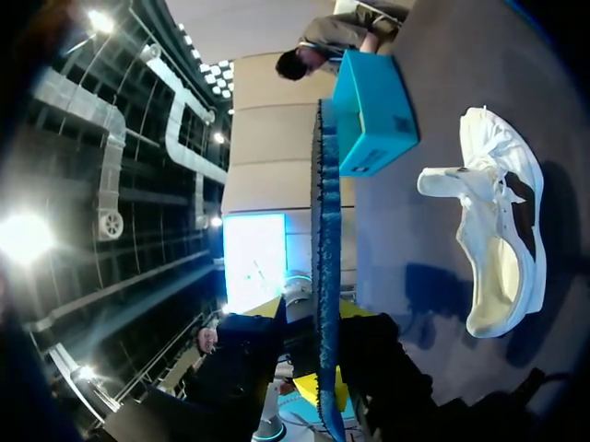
Prompt: How much depth separates the point at (380, 185) from the point at (300, 142)?
1) 148 cm 2) 68 cm 3) 31 cm
Response: 1

Prompt: Which is closer to where the photo was taken from, the point at (407, 286) or the point at (393, 243)?
1) the point at (393, 243) 2) the point at (407, 286)
Response: 2

Prompt: Estimate the distance between the camera and the point at (197, 98).
1) 63 cm 2) 437 cm 3) 229 cm 4) 120 cm
Response: 2

Prompt: How far off is the point at (407, 286) from the point at (393, 243)?
1) 14 cm 2) 9 cm
Response: 1

Prompt: Tell me the distance from the viewpoint to the point at (253, 187).
1) 202 cm 2) 44 cm 3) 94 cm
Response: 1

Prompt: How far into the scene is the point at (152, 226), counting from the camera?
1) 365 cm 2) 593 cm 3) 964 cm
Response: 1

Prompt: How far does the point at (380, 185) sit from the point at (300, 142)?
1) 111 cm 2) 71 cm 3) 45 cm 4) 174 cm
Response: 4

